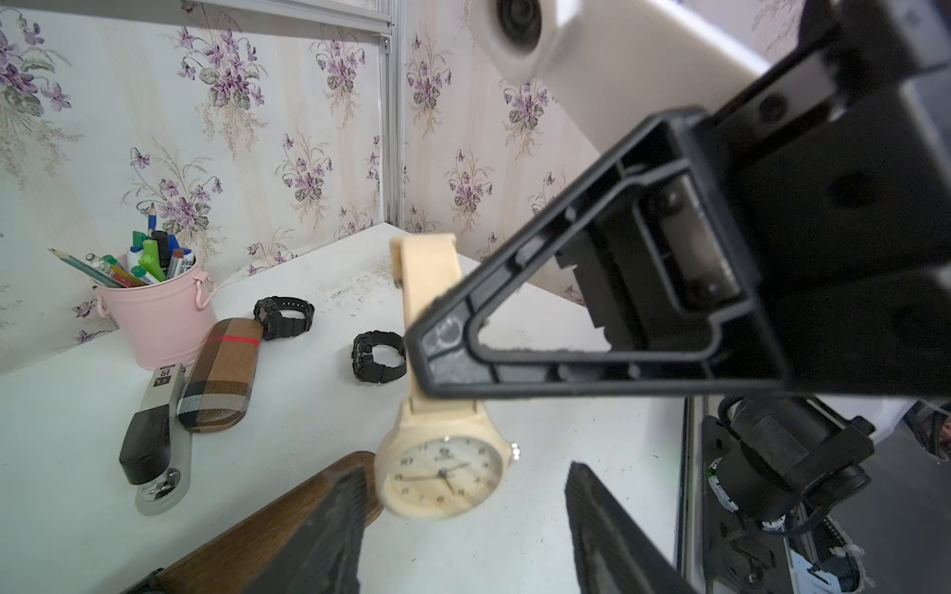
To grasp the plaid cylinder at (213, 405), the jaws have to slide left.
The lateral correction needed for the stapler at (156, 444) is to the left.
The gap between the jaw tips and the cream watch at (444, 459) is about 0.03m.
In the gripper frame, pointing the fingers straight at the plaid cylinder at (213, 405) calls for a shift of 0.27m to the left and 0.17m down.
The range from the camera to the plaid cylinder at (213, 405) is 0.35m.
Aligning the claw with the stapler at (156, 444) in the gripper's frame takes 0.27m to the left and 0.15m down.
